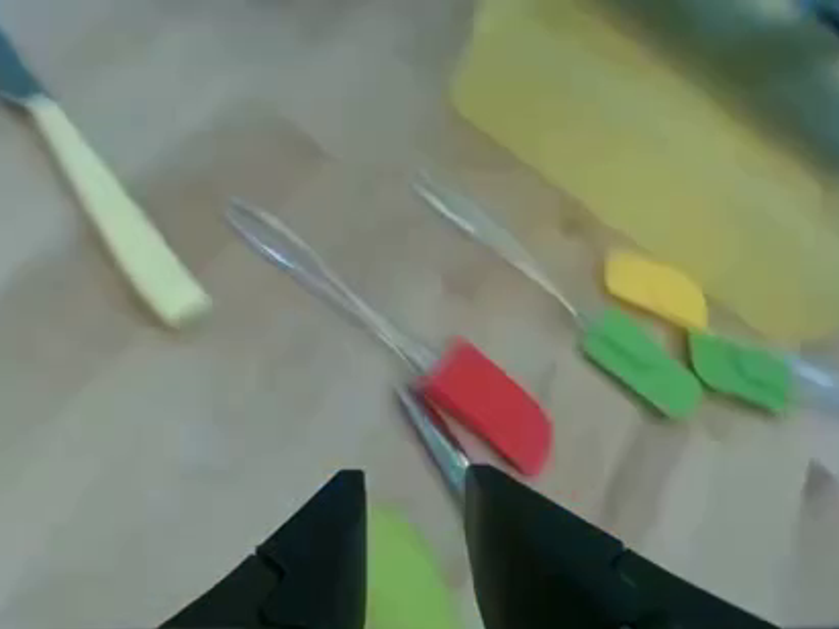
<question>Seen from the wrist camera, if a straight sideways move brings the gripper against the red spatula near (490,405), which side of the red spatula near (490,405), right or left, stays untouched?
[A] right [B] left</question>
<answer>A</answer>
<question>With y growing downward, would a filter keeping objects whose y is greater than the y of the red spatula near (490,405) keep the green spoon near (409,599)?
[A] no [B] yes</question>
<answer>B</answer>
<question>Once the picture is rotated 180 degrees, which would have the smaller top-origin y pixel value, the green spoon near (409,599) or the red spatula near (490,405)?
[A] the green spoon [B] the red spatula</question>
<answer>A</answer>
